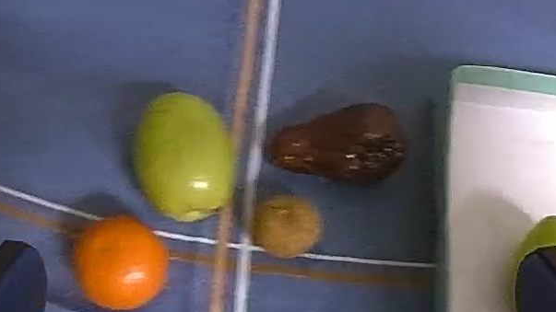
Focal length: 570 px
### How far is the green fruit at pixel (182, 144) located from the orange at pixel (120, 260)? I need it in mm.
~48 mm

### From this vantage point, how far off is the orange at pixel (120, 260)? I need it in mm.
~187 mm

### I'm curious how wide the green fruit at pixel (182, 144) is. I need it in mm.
~37 mm

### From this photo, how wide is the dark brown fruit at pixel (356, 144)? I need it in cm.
~3 cm

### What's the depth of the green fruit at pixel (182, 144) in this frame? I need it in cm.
~20 cm

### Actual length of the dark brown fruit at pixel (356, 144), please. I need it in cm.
~5 cm

